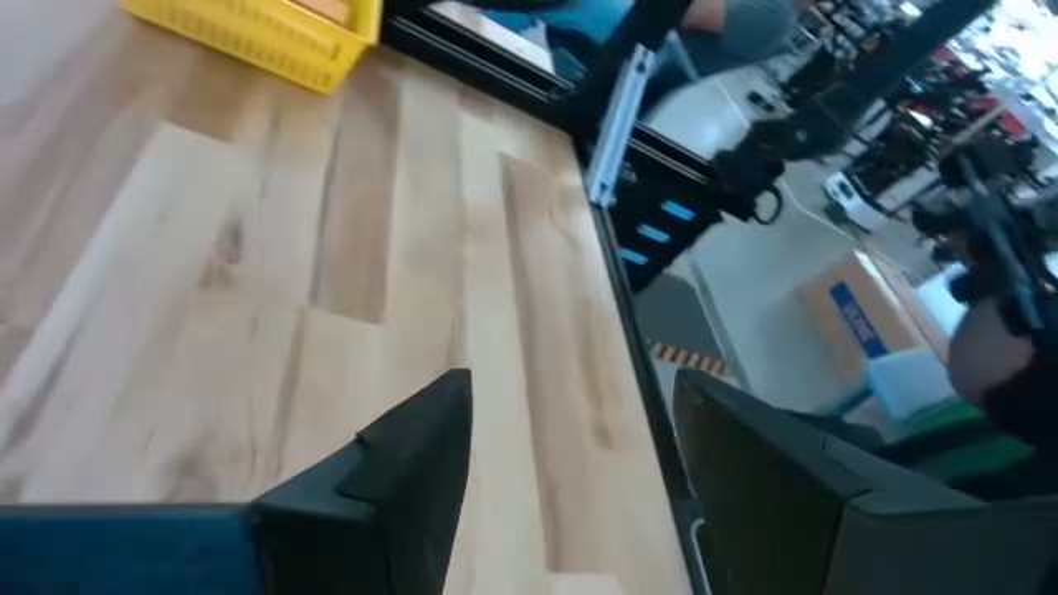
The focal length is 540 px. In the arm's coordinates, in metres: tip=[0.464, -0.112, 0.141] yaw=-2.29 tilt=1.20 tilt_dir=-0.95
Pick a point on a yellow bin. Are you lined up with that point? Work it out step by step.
Yellow bin: pixel (273, 33)
Where the gripper would land if it went straight down: below the image
Error right in the image ≈ -0.139 m
Error up in the image ≈ 0.296 m
Image right, in the arm's axes = (cos(yaw), sin(yaw)) = (cos(-2.29), sin(-2.29)) = (-0.659, -0.752)
Image up, in the arm's axes = (-sin(yaw), cos(yaw)) = (0.752, -0.659)
Move = error right × image right + error up × image up = -0.139 × (-0.659, -0.752) + 0.296 × (0.752, -0.659) = (0.314, -0.091) m
Target = tip + move = (0.464, -0.112) + (0.314, -0.091) = (0.778, -0.203) m
Distance to move = √(0.314² + (-0.091)²) = 0.327 m
Lined up (within 0.02 m)? 0.327 ≥ 0.02, so no
